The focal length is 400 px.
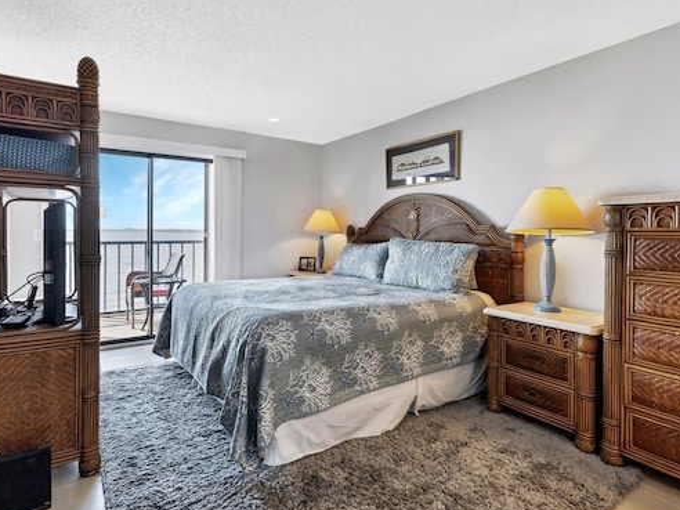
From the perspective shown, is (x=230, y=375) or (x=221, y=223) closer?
(x=230, y=375)

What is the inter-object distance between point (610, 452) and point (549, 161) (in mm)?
1918

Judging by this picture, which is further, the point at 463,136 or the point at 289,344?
the point at 463,136

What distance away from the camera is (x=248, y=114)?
3.97m

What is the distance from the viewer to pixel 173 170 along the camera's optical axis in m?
4.68

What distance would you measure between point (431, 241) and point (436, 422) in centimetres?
170

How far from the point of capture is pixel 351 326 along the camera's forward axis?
2.31 metres

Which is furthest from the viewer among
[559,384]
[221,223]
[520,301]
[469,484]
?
[221,223]

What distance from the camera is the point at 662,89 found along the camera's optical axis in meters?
2.50

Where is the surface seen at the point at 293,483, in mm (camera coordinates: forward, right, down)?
(1892, -225, 1072)

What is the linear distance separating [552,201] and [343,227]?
274 cm

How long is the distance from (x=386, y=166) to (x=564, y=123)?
1.83 m

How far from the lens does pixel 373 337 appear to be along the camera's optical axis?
2376mm

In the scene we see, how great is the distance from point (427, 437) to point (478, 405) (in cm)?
67

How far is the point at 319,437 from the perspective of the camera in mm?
2191

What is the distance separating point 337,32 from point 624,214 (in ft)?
6.12

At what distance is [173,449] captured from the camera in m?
2.13

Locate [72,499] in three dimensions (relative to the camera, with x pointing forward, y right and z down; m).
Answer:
(1.72, -1.19, 1.09)

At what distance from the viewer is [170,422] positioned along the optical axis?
2.45 meters

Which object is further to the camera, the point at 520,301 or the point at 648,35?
the point at 520,301

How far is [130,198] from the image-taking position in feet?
15.3

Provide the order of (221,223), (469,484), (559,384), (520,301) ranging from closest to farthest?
(469,484), (559,384), (520,301), (221,223)

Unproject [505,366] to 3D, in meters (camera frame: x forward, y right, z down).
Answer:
(2.71, 1.07, 0.73)
